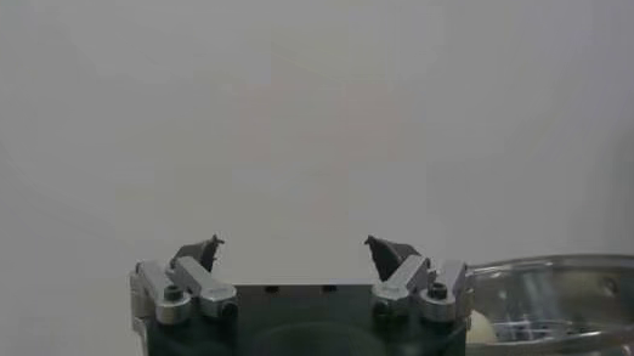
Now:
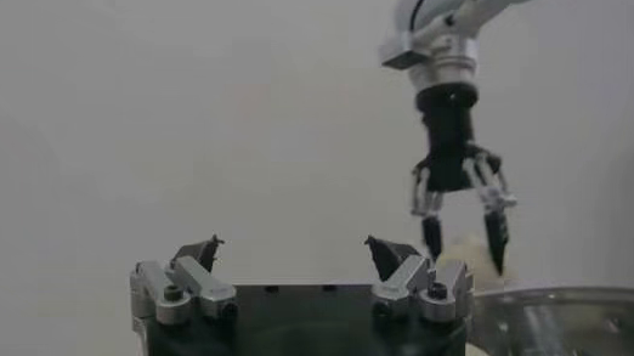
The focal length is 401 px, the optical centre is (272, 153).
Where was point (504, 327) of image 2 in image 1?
[503, 295]
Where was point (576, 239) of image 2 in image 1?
[578, 211]
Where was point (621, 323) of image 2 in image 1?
[616, 288]
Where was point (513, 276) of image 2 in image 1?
[514, 247]
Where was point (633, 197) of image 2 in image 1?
out of view
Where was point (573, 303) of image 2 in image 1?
[571, 269]
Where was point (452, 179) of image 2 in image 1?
moved
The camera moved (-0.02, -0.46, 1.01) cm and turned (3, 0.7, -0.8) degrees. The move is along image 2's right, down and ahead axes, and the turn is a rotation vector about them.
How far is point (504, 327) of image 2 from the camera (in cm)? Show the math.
Same point in image 1: (503, 295)
Lens distortion: small
With the camera's turn undone = (503, 295) rotated by (-3, -0.7, 0.8) degrees = (499, 321)
Disparity in y = 321 - 327 = -6 px, too small to triangulate
Depth ≈ 47.2 cm
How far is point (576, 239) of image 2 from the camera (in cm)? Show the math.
Same point in image 1: (578, 211)
Lens distortion: small
With the camera's turn undone = (578, 211) rotated by (-3, -0.7, 0.8) degrees = (572, 236)
Disparity in x = 572 - 576 = -4 px, too small to triangulate
Depth ≈ 77.8 cm
